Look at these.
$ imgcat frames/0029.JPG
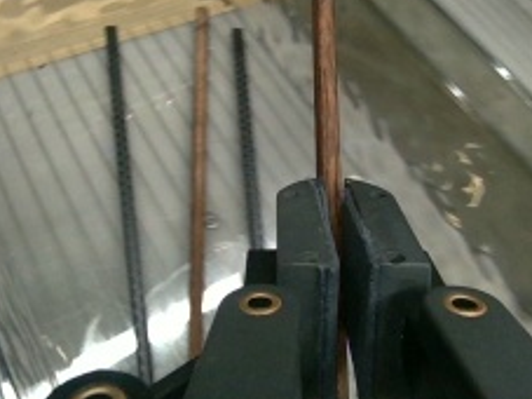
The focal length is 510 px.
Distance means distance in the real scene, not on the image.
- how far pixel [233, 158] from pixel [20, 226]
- 3.6 inches.
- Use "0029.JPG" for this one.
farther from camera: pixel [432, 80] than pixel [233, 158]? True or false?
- False.
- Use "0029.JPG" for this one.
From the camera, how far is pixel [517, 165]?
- 7.1 inches.
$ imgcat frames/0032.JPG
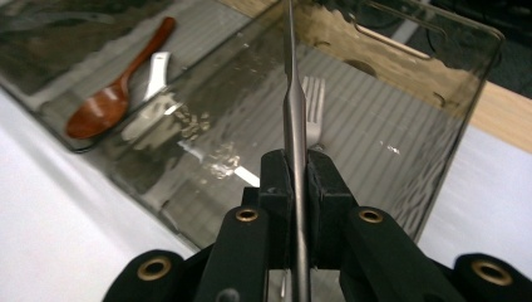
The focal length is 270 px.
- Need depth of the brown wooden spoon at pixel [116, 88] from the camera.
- 10.1 inches.
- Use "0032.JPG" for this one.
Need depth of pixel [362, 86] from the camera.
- 11.0 inches.
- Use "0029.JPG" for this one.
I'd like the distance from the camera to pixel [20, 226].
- 8.1 inches.
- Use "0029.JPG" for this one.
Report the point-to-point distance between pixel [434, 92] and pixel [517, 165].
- 1.6 inches.
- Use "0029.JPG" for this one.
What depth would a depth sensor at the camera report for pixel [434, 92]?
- 7.1 inches.
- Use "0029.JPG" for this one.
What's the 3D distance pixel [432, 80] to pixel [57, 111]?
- 6.4 inches.
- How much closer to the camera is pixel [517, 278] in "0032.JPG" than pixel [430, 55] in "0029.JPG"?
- 5.6 inches.
